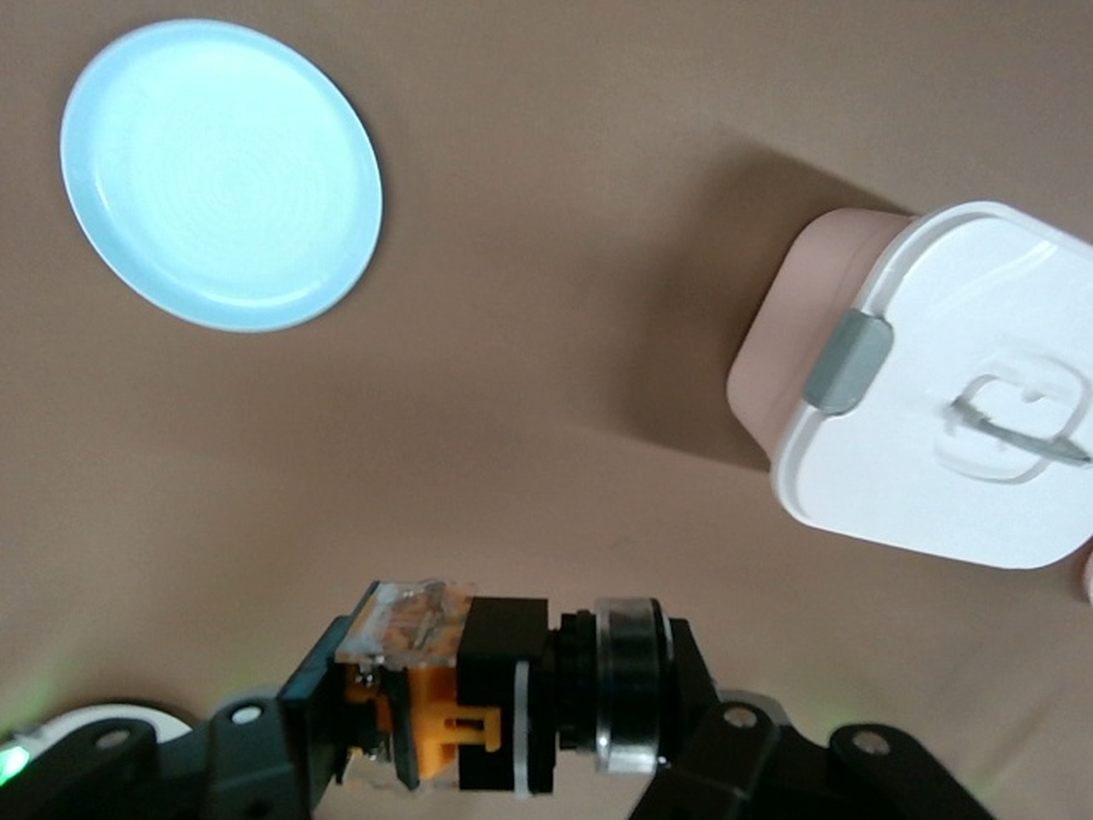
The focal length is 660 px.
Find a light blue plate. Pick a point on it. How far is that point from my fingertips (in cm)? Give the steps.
Where the fingertips would meet: at (510, 667), depth: about 16.4 cm
Light blue plate: at (222, 171), depth: about 42.3 cm
Ahead = object depth - fingertip depth = 42.3 - 16.4 = 25.9 cm
Right of the fingertips: about -20.1 cm
Down from the fingertips: about -22.0 cm
Total distance = sqrt(ahead^2 + right^2 + down^2) = sqrt(25.9^2 + (-20.1)^2 + (-22.0)^2) = 39.5 cm
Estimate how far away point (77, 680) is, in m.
0.57
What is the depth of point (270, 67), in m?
0.40
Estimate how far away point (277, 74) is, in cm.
40.4
